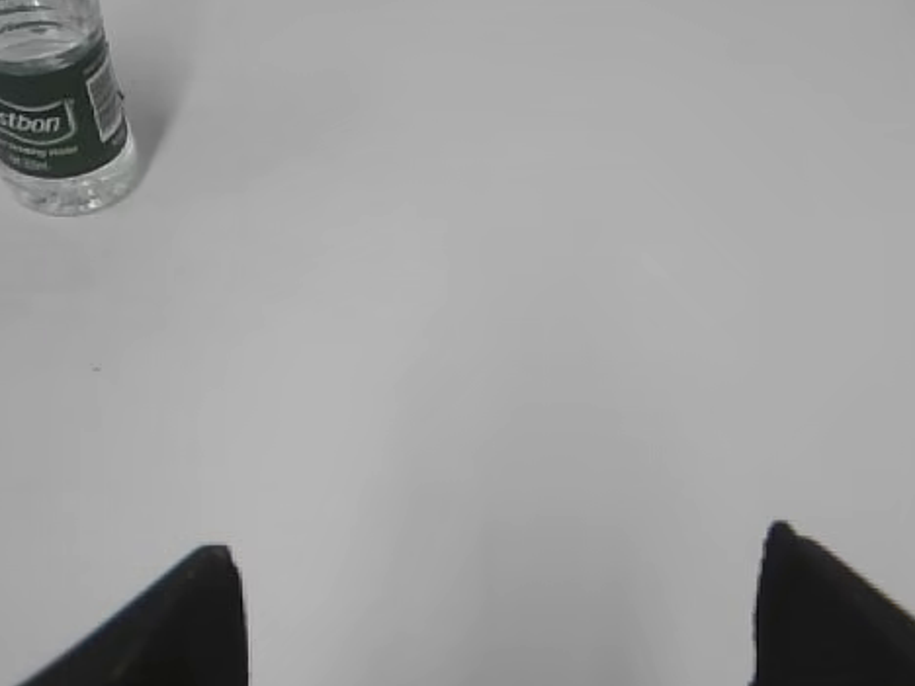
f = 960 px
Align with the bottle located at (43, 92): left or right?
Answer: left
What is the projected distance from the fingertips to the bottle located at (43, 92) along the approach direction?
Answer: 332 millimetres
